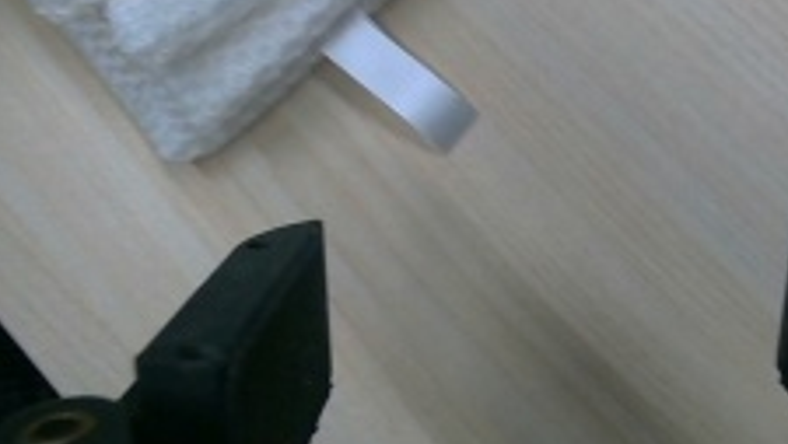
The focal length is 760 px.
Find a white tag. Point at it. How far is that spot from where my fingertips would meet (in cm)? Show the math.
Where the fingertips would meet: pixel (549, 271), depth ≈ 11.2 cm
White tag: pixel (404, 96), depth ≈ 14.5 cm
Ahead = object depth - fingertip depth = 14.5 - 11.2 = 3.3 cm
Right of the fingertips ≈ -2.5 cm
Down from the fingertips ≈ -3.1 cm
Straight-line distance = √(ahead² + right² + down²) = √(3.3² + (-2.5)² + (-3.1)²) = 5.2 cm
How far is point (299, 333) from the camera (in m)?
0.086
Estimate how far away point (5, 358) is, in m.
0.156
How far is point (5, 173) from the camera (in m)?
0.153
